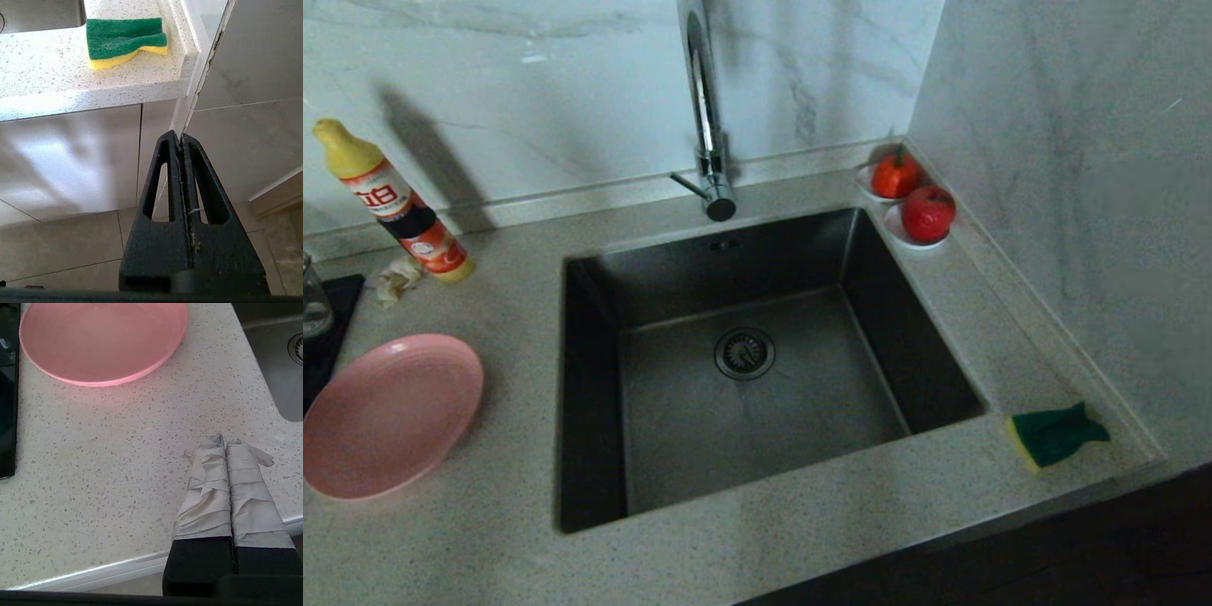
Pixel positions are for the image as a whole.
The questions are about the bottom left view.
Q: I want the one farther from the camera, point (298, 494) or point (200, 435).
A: Point (200, 435)
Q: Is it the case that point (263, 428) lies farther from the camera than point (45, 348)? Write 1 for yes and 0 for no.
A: 0
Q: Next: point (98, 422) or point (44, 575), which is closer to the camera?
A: Point (44, 575)
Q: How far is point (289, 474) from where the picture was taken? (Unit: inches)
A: 10 inches
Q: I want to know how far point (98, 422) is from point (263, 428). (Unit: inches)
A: 7 inches
